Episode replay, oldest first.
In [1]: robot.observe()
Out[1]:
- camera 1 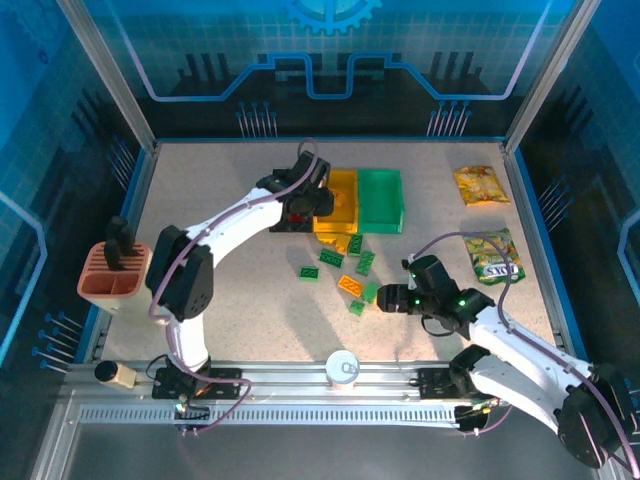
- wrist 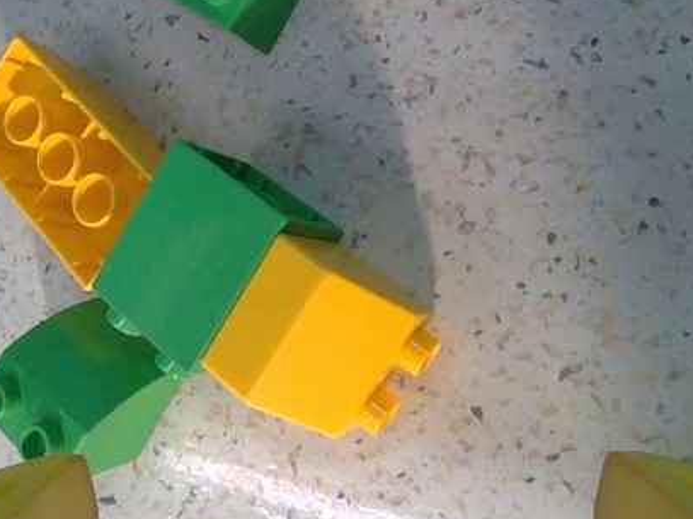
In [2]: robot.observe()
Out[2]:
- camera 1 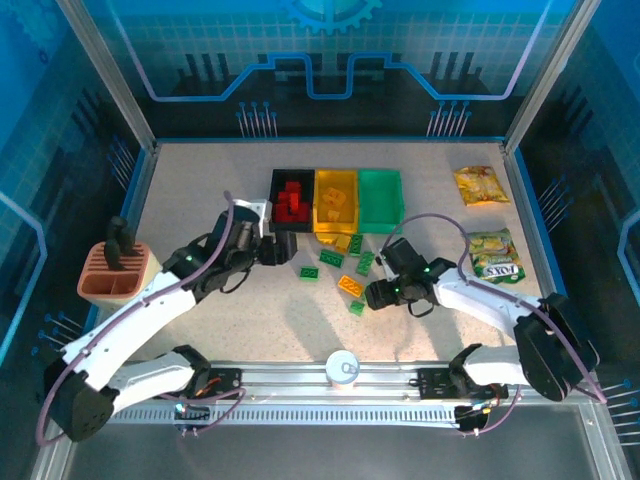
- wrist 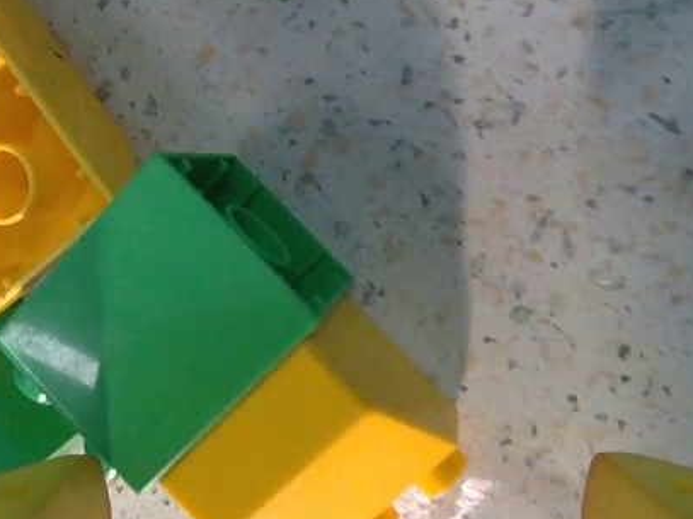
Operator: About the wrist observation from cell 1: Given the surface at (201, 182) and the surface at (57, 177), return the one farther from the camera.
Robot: surface at (57, 177)
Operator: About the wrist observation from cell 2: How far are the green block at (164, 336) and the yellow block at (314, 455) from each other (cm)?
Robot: 2.6
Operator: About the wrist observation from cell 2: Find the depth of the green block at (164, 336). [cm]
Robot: 9.1
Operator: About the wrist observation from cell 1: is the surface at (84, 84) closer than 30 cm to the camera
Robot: yes
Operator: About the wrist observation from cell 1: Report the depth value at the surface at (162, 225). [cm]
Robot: 13.8
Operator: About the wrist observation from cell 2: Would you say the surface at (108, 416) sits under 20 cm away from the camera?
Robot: yes
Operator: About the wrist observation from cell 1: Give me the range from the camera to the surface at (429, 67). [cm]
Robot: 15.1
